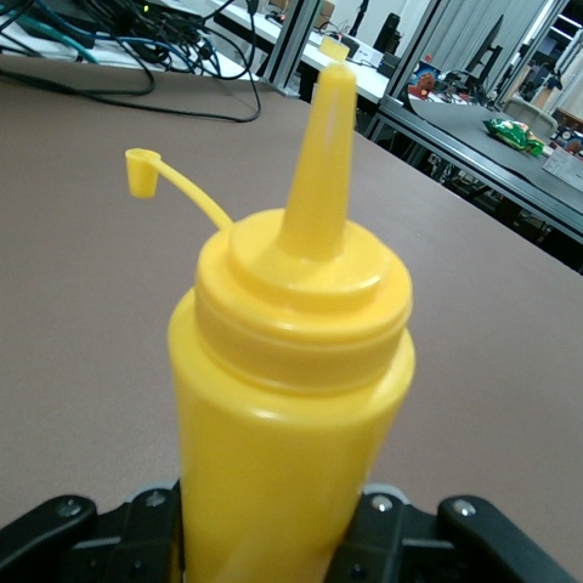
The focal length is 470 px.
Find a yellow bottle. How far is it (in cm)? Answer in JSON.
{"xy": [290, 345], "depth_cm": 6.9}
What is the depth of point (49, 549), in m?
0.099
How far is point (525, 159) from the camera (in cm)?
163.1
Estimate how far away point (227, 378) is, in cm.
7.5
